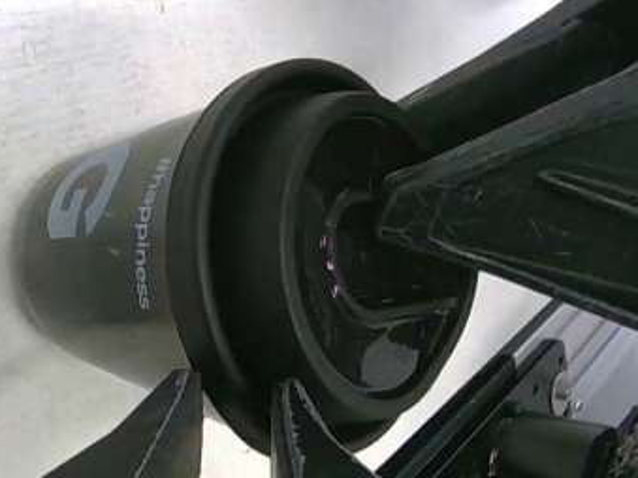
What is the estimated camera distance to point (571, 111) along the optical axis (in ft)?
0.52

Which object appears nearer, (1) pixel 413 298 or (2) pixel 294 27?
(1) pixel 413 298

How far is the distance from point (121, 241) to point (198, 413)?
0.05 m

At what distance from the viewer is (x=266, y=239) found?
0.14 m

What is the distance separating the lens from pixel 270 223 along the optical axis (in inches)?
5.42

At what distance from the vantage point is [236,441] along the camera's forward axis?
279 mm

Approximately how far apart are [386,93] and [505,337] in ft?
0.59

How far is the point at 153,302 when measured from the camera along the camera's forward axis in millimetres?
148

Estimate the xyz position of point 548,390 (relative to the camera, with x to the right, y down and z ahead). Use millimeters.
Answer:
(147, 98, 482)

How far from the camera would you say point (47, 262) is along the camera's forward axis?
18.9 centimetres

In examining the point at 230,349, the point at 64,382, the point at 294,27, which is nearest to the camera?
the point at 230,349

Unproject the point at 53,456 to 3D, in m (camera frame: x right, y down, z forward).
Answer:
(-0.082, 0.067, 0.218)

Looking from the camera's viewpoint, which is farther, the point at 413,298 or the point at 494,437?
the point at 494,437

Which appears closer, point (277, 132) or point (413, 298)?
point (277, 132)

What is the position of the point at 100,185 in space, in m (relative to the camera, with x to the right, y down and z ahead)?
(-0.052, -0.013, 0.174)

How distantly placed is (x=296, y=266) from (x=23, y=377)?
0.11 m

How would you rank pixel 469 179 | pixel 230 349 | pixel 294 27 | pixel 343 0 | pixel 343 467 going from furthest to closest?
pixel 343 0 → pixel 294 27 → pixel 469 179 → pixel 230 349 → pixel 343 467

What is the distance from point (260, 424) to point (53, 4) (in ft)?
0.48

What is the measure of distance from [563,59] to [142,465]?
15.7cm

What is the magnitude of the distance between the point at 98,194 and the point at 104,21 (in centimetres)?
8.6

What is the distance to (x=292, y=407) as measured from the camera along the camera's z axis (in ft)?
0.39

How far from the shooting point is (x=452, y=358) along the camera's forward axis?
1.325ft

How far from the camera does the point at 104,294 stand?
0.16m
